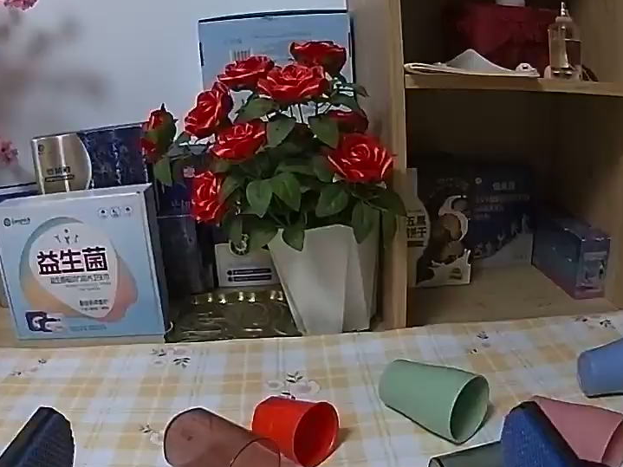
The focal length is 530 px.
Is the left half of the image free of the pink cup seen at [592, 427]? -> yes
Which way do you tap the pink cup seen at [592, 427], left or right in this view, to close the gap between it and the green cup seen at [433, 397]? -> left
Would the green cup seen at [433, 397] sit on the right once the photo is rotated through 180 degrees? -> no
